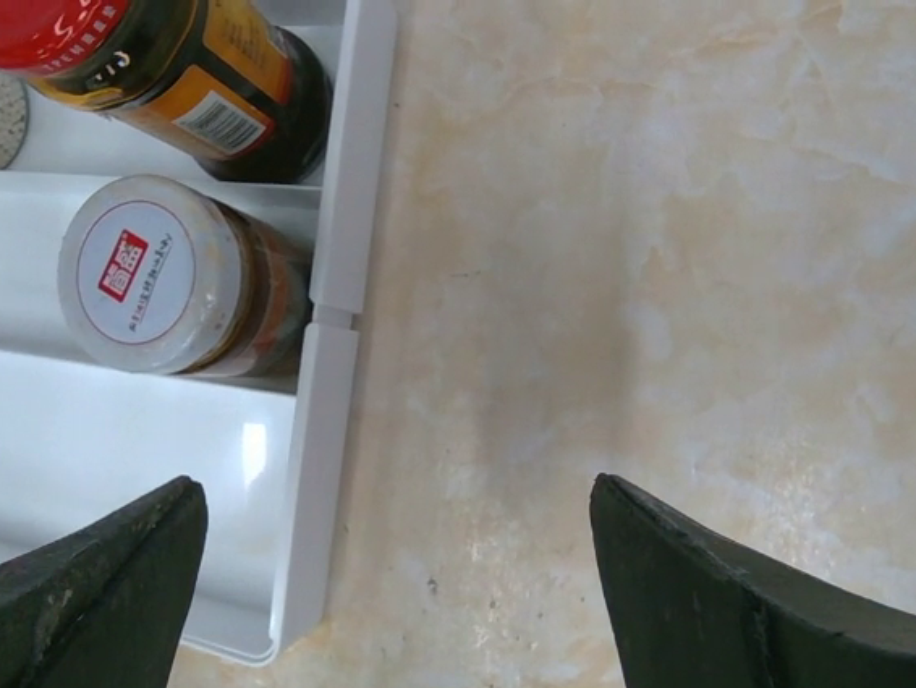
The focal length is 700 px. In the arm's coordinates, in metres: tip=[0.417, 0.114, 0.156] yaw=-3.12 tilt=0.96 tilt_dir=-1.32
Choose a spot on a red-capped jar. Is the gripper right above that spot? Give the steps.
Red-capped jar: pixel (180, 65)
Where the gripper would land: (510, 463)
Error right in the image ≈ -0.079 m
Error up in the image ≈ 0.122 m
Image right, in the arm's axes = (cos(yaw), sin(yaw)) = (cos(-3.12), sin(-3.12)) = (-1.000, -0.022)
Image up, in the arm's axes = (-sin(yaw), cos(yaw)) = (0.022, -1.000)
Move = error right × image right + error up × image up = -0.079 × (-1.000, -0.022) + 0.122 × (0.022, -1.000) = (0.082, -0.120) m
New position = tip + move = (0.417, 0.114) + (0.082, -0.120) = (0.499, -0.006) m
Length of the move = √(0.082² + (-0.120)²) = 0.145 m
Lined up (within 0.02 m)? 0.145 ≥ 0.02, so no
